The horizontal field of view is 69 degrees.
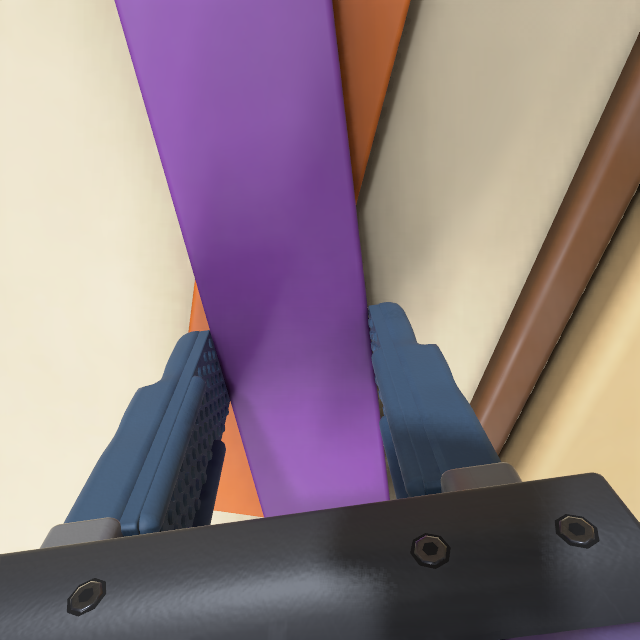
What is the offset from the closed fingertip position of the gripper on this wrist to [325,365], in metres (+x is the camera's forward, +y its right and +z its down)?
(-0.002, 0.010, 0.003)

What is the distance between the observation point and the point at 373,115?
144mm

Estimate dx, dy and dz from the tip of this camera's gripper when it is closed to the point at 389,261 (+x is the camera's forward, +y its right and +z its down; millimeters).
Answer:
(25, 34, -34)

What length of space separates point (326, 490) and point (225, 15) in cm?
15.3

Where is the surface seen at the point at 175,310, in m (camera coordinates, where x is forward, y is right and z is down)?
(0.184, -0.057, -0.004)

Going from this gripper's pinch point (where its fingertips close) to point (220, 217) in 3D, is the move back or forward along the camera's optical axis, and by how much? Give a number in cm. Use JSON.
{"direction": "back", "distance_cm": 2.4}

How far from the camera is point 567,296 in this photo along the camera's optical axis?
0.18 m

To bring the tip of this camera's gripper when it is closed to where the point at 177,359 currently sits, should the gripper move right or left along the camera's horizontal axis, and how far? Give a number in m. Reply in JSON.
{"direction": "left", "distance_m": 0.032}

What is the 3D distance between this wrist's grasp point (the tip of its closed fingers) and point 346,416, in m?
0.03

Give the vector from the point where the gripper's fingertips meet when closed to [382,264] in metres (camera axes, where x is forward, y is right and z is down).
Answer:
(0.026, 0.032, -0.033)

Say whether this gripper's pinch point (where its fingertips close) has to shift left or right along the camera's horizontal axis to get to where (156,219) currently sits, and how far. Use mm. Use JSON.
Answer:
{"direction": "left", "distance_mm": 51}

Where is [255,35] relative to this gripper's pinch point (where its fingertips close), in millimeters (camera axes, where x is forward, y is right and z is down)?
(-43, -7, -79)

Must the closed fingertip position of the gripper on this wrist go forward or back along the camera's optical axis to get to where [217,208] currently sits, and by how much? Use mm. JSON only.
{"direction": "back", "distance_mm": 25}

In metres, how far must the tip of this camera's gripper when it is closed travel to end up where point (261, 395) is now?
0.02

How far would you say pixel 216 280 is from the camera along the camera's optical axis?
0.14m

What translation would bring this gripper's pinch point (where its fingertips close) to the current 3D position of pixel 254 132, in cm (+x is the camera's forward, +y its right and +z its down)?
(-3.3, -0.9, -6.0)

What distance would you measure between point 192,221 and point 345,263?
4.5cm

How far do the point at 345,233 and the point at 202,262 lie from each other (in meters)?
0.04

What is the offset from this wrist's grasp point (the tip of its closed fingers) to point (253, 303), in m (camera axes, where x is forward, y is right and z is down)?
(-0.012, -0.012, -0.016)

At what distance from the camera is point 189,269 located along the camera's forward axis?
0.580ft
